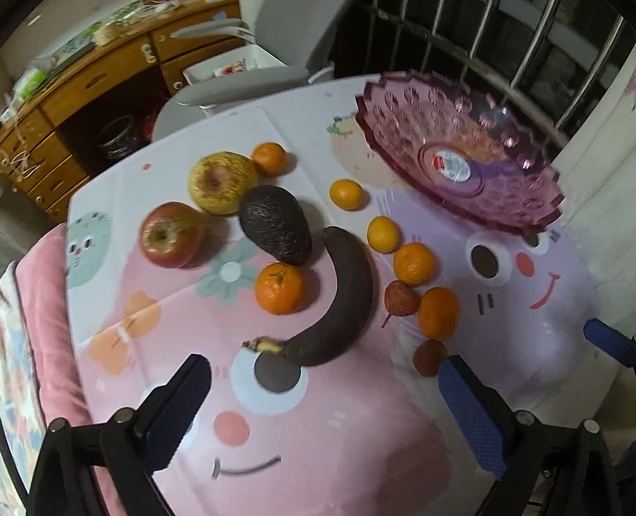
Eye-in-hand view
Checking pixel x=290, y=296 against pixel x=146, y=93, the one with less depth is pixel x=290, y=296.
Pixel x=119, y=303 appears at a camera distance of 24 cm.
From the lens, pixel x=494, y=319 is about 24 cm away.
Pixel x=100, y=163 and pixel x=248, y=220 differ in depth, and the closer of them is pixel x=248, y=220.
